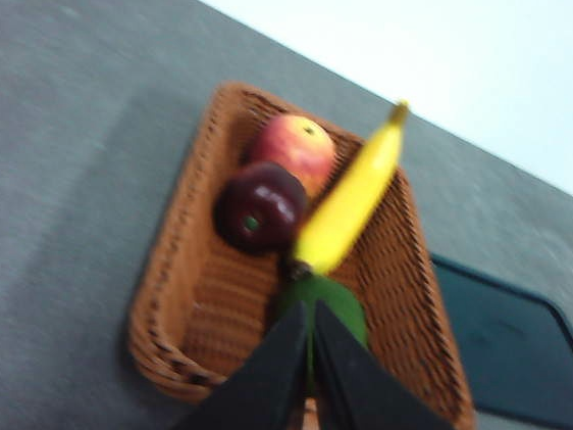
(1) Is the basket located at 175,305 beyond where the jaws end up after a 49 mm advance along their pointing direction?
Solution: Yes
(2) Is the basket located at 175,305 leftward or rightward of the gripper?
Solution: left
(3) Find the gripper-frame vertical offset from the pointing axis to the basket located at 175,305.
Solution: 65 mm down
